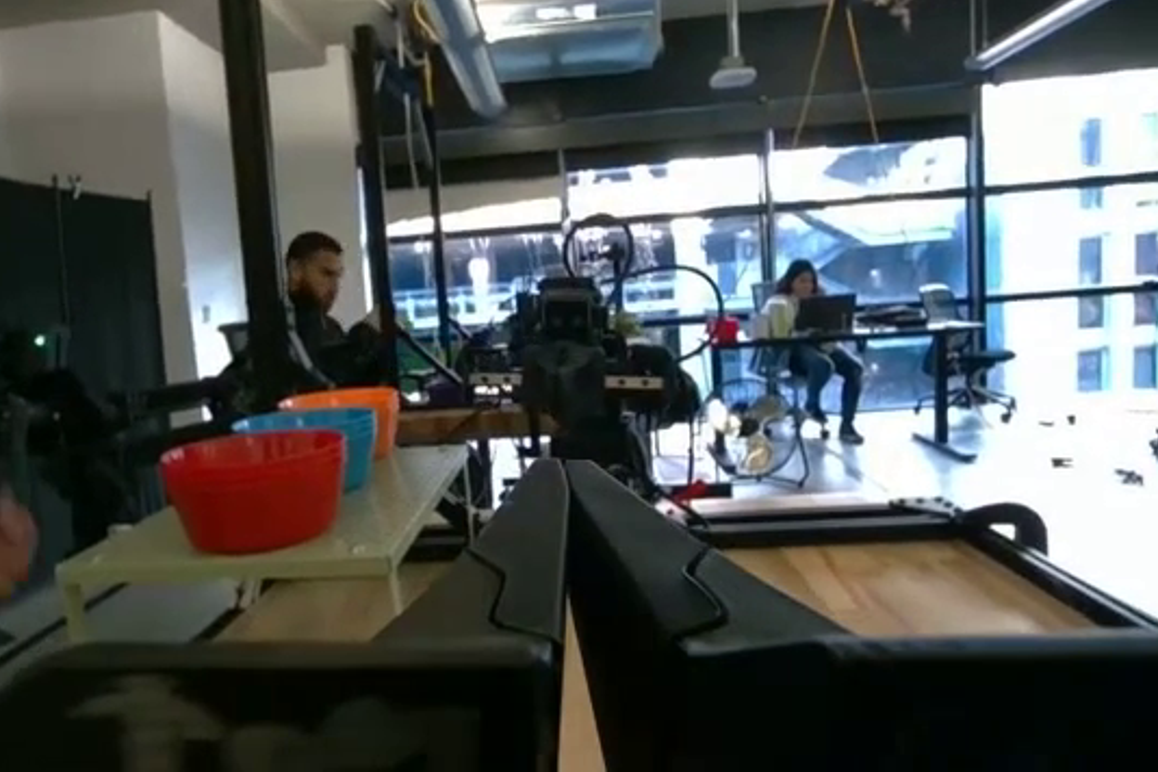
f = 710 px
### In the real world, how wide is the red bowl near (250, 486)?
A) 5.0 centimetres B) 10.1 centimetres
B) 10.1 centimetres

